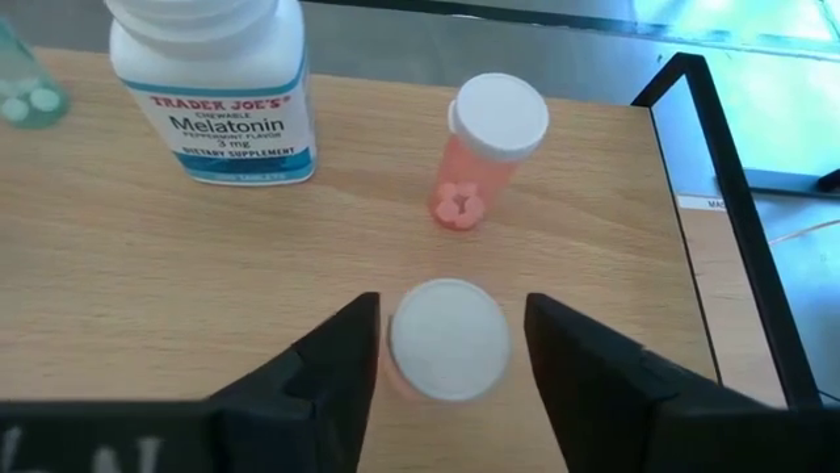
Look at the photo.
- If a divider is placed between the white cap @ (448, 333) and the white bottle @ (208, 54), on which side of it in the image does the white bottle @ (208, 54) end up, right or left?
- Left
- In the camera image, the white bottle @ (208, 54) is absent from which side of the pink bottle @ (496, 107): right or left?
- Right
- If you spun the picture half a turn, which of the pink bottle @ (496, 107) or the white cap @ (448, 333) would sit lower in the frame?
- The pink bottle
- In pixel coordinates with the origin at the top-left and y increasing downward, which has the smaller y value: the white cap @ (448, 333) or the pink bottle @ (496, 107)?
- The pink bottle
